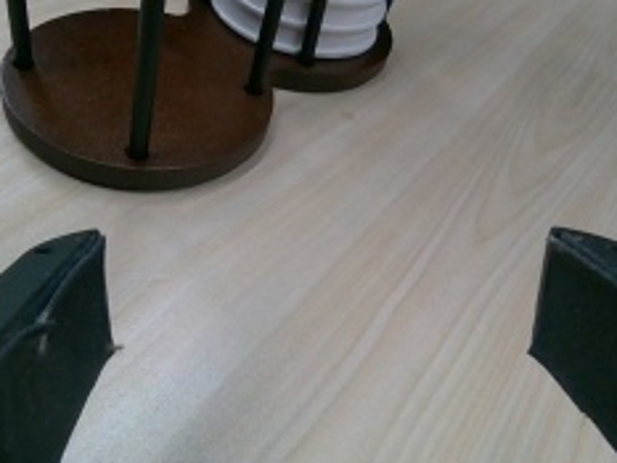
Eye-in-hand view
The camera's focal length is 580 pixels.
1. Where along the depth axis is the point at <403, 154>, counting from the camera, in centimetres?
~26 centimetres
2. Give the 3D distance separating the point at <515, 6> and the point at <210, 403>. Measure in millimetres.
~361 millimetres
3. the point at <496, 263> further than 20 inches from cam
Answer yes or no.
no
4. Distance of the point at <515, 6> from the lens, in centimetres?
~41 centimetres
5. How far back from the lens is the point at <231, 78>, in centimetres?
~24 centimetres
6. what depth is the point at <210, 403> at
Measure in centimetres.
~16 centimetres
